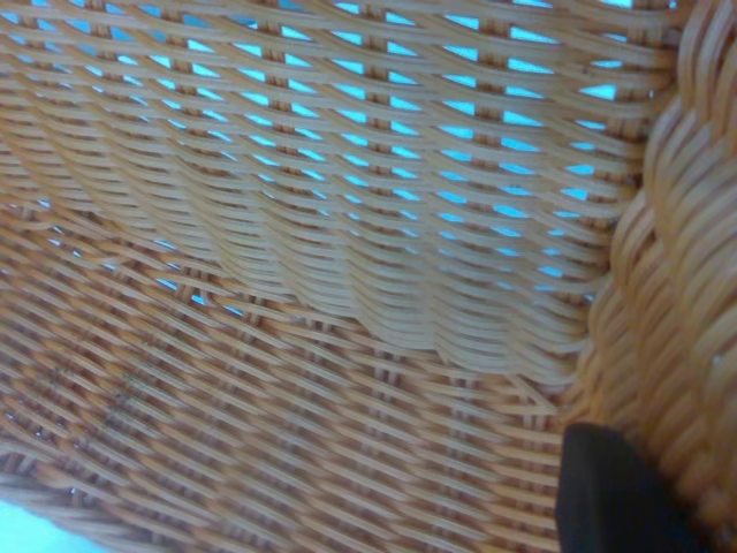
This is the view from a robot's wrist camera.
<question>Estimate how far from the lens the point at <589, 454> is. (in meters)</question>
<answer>0.108 m.</answer>
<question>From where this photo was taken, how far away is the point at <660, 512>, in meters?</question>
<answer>0.093 m.</answer>
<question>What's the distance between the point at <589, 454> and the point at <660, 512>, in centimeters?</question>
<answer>1.6 cm.</answer>
